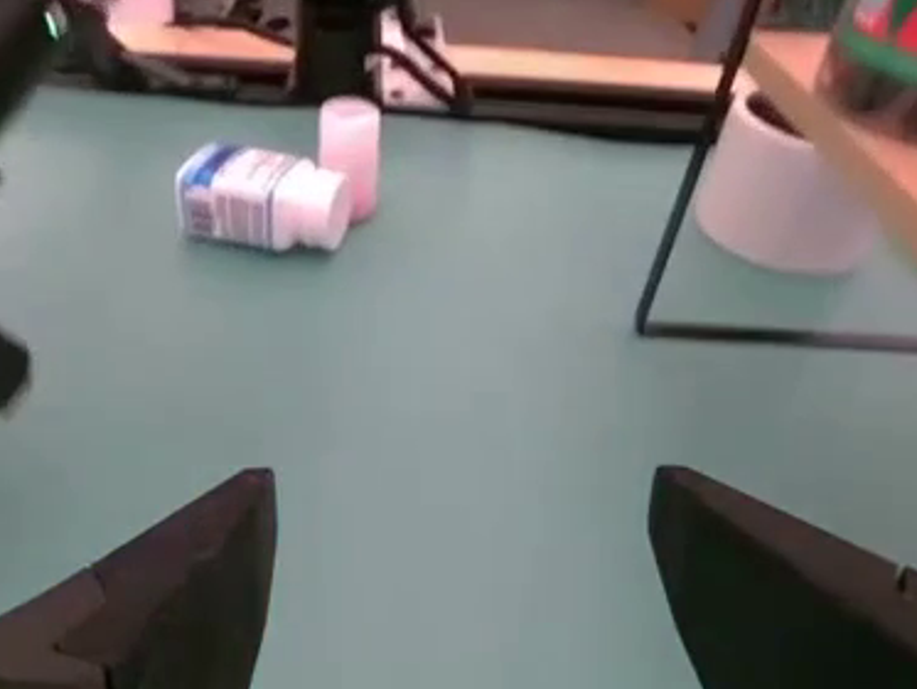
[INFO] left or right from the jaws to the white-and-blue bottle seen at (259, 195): left
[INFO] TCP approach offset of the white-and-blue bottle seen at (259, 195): 30 cm
